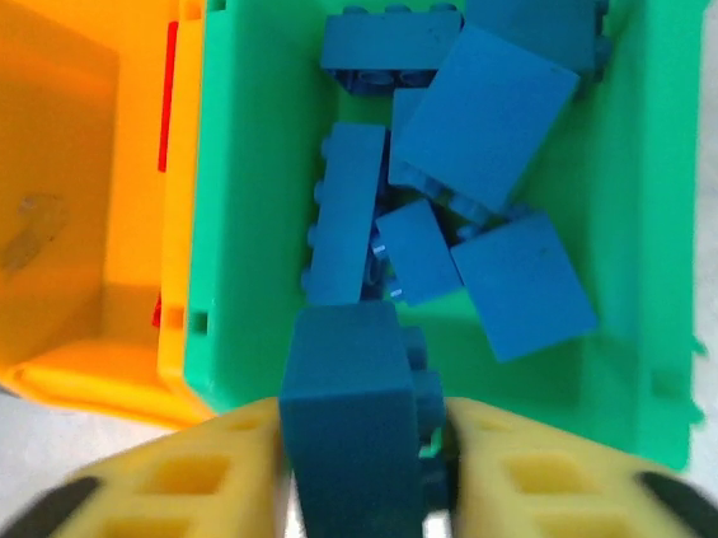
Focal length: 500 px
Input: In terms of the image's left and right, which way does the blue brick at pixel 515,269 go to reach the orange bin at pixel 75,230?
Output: Left
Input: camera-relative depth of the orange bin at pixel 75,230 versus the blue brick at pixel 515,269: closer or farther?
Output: Farther
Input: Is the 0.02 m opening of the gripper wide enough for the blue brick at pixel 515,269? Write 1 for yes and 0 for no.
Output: 0
